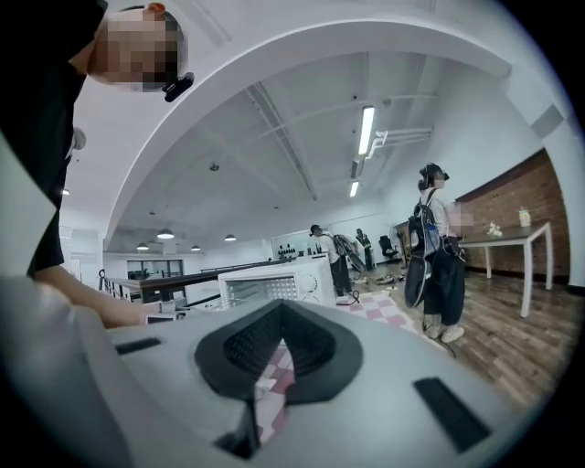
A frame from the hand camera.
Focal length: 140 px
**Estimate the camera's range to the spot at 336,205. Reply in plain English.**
In camera coordinates, the spot at 336,205 has a depth of 5.43 meters.

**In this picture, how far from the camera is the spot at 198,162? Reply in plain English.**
The camera depth at the spot at 198,162 is 2.79 meters.

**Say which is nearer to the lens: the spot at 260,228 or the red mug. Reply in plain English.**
I can't answer that: there isn't a red mug in the photo.

